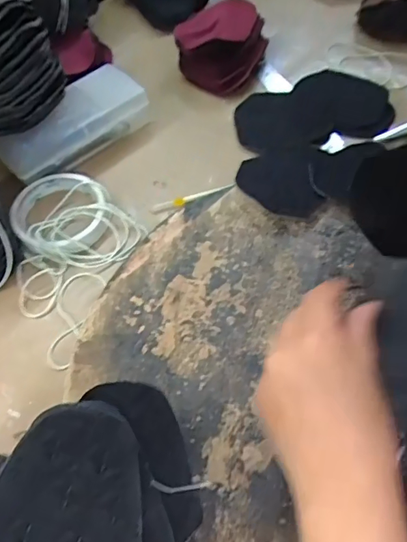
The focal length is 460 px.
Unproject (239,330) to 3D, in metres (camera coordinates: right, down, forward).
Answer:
(0.030, 0.049, 0.376)

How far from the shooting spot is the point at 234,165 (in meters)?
0.484

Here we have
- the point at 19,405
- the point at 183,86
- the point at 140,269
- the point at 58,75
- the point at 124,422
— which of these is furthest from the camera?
the point at 183,86

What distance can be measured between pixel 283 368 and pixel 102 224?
0.245 metres

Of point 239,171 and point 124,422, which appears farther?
point 239,171

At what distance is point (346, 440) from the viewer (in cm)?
23.2

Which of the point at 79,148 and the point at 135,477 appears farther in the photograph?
the point at 79,148

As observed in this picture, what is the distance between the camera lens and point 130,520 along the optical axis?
253 millimetres

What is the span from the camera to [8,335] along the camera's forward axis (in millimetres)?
395

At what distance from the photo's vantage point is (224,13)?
1.826 feet

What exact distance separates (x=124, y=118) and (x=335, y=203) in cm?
23.6

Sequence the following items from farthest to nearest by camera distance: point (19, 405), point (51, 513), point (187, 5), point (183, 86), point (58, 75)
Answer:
point (187, 5) > point (183, 86) > point (58, 75) > point (19, 405) > point (51, 513)

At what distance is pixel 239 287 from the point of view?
0.398 metres

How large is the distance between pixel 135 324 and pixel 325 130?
0.951 ft

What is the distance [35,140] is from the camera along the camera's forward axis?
45.1 cm

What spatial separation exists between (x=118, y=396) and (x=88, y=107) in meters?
0.310

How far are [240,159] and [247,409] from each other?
0.862 feet

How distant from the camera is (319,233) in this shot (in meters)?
0.424

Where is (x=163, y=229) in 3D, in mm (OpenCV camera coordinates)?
(-37, -39, 432)

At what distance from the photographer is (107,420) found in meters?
0.276

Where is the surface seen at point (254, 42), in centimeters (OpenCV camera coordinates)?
(5.6, -25.3, 52.4)

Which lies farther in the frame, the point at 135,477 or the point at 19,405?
the point at 19,405

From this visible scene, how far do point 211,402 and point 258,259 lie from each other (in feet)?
0.436
